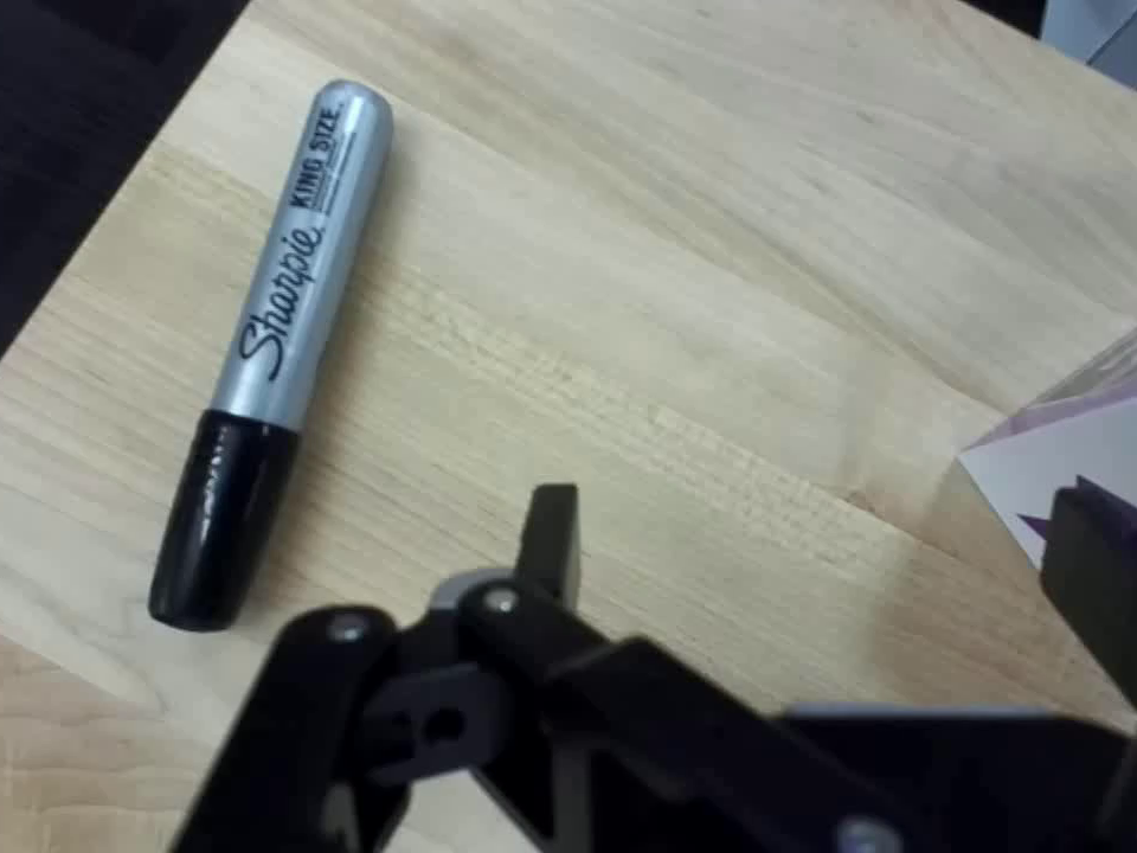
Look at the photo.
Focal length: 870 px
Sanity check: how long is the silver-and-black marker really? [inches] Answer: 5.4 inches.
